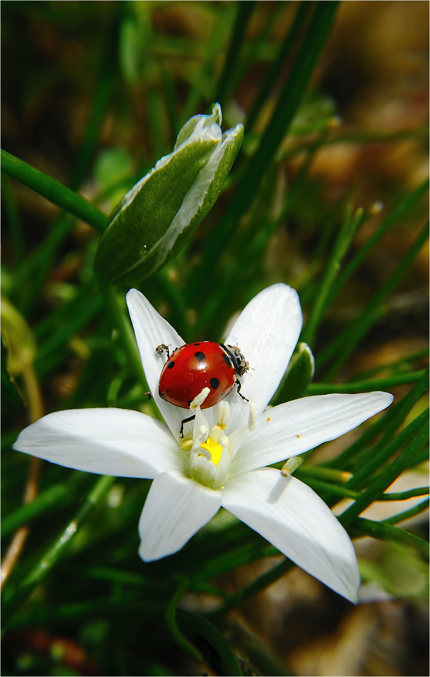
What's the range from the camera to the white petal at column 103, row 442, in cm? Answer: 6.1 centimetres
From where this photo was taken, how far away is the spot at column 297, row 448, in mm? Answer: 66 millimetres
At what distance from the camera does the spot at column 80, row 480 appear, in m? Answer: 0.088 metres
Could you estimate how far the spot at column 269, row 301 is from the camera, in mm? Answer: 75 millimetres
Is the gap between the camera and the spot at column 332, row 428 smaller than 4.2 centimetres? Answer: no
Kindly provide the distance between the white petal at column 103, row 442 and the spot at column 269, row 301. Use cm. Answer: 2.4 centimetres
